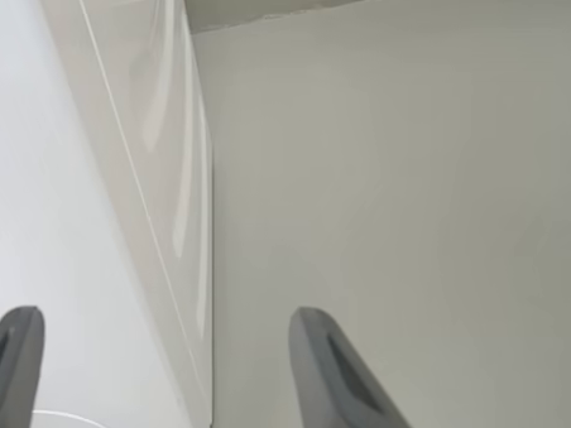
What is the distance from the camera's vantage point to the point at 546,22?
877 mm

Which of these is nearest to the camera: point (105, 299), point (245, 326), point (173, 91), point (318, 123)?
point (105, 299)

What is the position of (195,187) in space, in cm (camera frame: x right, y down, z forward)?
(-7.4, -2.2, 50.7)

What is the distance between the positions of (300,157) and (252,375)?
28.9cm

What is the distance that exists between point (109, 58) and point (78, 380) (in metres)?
0.186

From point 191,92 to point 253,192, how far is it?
0.474 ft

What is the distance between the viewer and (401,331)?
0.537m

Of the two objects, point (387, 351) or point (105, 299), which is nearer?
point (105, 299)

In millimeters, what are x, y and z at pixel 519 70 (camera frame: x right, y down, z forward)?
(268, -169, 804)

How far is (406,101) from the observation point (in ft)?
2.551

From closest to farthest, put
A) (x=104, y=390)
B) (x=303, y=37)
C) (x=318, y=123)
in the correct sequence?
1. (x=104, y=390)
2. (x=318, y=123)
3. (x=303, y=37)

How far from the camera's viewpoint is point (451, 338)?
0.530m

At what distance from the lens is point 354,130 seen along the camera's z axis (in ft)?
2.449

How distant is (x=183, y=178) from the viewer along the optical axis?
448 millimetres

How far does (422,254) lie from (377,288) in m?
0.057

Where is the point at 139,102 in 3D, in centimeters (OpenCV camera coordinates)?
(-7.5, -5.8, 31.6)

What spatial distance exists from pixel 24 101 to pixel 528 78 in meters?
0.690

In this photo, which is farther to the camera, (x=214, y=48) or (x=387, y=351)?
(x=214, y=48)

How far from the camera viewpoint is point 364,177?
2.242 ft

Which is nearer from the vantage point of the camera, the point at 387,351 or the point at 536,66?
the point at 387,351

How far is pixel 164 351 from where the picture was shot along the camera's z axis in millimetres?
328

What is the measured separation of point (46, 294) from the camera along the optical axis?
0.285 m

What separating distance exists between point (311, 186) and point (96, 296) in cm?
41.5
